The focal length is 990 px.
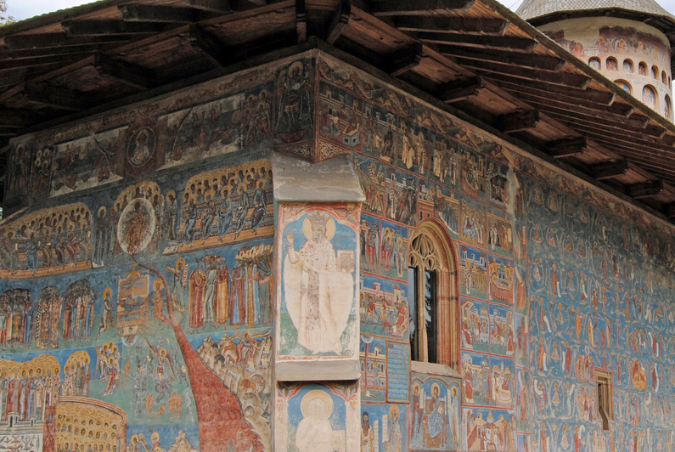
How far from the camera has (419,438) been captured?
11.1 meters

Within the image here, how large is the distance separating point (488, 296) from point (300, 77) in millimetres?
3962

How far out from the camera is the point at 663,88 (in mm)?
21695

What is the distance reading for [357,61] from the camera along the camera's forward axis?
11.1 meters

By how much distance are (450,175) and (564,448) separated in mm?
4500

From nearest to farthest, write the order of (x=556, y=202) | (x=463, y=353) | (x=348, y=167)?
(x=348, y=167), (x=463, y=353), (x=556, y=202)

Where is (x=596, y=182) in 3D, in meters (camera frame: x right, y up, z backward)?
(4.28, 0.73, -16.03)

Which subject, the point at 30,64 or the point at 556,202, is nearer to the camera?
the point at 30,64

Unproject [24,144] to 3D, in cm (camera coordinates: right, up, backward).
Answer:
(-421, 111, -1407)

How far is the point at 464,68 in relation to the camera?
1187 centimetres

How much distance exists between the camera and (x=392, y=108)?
38.0ft

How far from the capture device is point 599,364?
15.3 meters

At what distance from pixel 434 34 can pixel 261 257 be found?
3039mm

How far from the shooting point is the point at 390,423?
1064cm

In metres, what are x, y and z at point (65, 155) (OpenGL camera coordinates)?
(-3.46, 0.91, -13.28)

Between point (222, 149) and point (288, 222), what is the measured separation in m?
2.08

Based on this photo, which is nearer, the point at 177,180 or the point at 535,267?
the point at 177,180

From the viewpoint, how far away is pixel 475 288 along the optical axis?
1245cm

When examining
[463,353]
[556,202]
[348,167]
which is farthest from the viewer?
[556,202]

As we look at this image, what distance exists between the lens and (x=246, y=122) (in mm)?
11000

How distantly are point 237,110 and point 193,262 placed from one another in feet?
5.69

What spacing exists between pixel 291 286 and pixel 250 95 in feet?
8.93

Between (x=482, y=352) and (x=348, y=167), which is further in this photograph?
(x=482, y=352)
